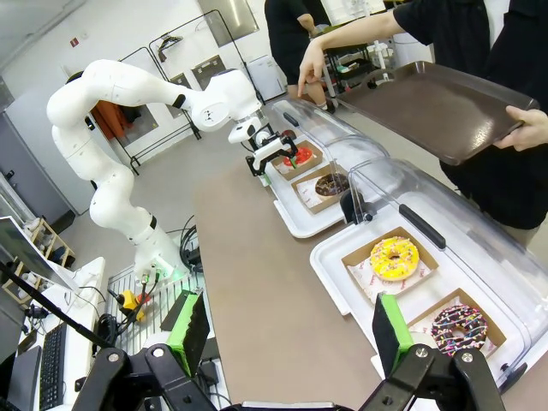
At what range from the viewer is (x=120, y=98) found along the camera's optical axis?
2.199ft

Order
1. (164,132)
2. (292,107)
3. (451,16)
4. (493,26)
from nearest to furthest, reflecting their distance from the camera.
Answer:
(493,26) → (451,16) → (292,107) → (164,132)

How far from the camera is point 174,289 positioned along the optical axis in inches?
38.59

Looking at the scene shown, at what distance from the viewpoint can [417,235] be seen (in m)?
0.585

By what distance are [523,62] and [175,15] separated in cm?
391.0

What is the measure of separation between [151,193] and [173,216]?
2.460 ft

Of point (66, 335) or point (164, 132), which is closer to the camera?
point (66, 335)

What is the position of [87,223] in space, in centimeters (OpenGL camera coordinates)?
(-235.2, -13.4, -343.6)

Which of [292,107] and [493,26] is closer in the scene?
[493,26]

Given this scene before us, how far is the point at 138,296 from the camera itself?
0.964 meters

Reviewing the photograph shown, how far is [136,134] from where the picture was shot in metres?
3.855

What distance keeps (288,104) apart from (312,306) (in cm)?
61.8

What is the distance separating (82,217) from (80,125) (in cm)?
366.8

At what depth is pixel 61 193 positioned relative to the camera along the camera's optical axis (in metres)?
3.638

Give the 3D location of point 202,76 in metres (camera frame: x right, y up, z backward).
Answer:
(-0.929, 1.763, -3.683)

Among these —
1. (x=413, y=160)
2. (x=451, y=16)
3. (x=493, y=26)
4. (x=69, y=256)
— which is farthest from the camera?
(x=69, y=256)

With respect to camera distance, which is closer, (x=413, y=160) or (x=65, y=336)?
(x=65, y=336)

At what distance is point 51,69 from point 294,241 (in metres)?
4.029

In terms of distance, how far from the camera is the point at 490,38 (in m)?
0.391

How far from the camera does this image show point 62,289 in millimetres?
1117

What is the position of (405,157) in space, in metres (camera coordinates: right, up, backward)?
(0.982, 0.421, -2.171)

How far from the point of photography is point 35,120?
3.062m

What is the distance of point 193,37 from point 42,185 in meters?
2.780
